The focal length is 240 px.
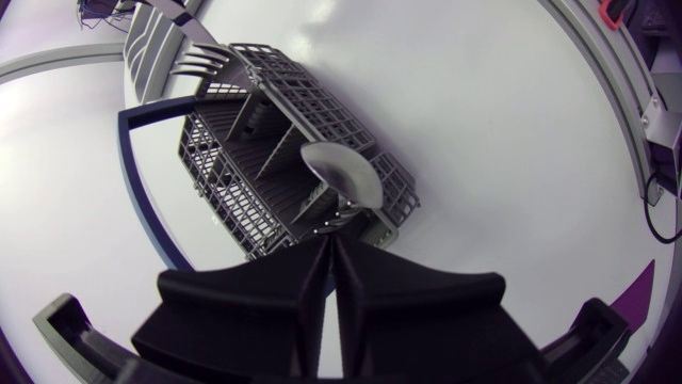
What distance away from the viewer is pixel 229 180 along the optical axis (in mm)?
232

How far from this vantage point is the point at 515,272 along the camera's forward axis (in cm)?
21.7

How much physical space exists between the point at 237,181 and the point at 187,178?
33.9 cm

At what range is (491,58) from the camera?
0.599 feet

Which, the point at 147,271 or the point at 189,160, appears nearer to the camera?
the point at 189,160

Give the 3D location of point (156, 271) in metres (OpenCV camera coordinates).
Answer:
(-0.489, 0.273, 0.505)

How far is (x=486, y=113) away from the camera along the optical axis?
20.1 cm

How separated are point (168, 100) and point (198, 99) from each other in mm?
35

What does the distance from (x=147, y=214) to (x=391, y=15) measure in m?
0.286

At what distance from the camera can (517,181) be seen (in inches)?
7.89

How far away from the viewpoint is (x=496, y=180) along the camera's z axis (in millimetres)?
212

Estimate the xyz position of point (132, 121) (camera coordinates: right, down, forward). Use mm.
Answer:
(-166, -44, 148)

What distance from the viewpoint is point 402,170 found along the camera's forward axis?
0.242 meters

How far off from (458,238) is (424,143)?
0.118m

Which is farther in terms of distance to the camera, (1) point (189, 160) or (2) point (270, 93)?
(1) point (189, 160)

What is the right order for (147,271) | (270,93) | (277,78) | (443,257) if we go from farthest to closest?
(147,271) > (443,257) > (277,78) > (270,93)

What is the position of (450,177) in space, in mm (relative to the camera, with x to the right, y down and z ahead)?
(127, 4, 235)

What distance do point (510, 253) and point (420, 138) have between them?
18.0 cm

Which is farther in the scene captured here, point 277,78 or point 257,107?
point 257,107

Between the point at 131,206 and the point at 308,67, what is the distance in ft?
2.271

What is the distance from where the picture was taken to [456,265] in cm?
25.3

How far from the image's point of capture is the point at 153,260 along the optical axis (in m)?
0.519

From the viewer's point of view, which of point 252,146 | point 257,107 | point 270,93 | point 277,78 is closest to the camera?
point 270,93
